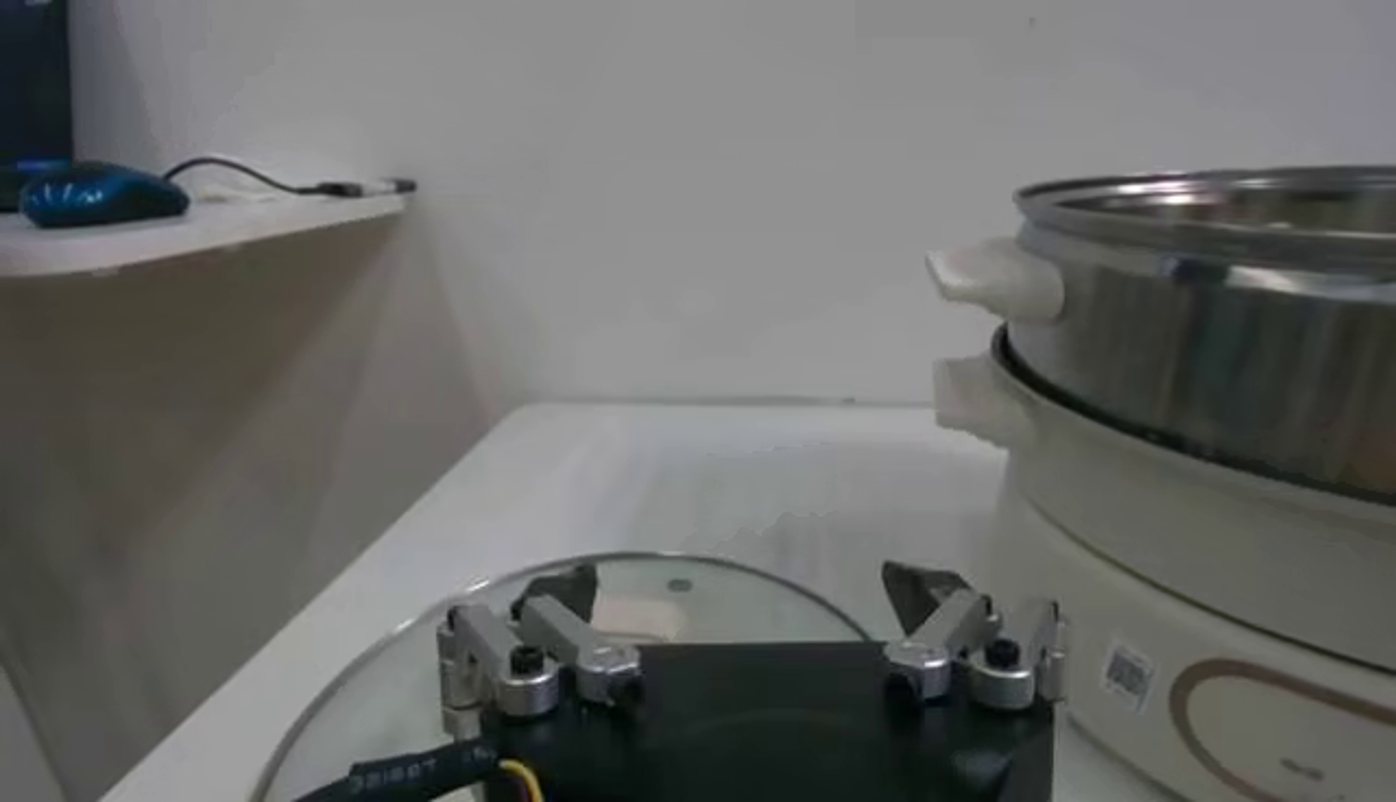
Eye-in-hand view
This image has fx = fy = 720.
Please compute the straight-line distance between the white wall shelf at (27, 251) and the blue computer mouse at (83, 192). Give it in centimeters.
About 8.1 centimetres apart.
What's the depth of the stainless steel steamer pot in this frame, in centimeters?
21.2 centimetres from the camera.
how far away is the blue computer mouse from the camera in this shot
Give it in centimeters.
The blue computer mouse sits about 42.7 centimetres away.
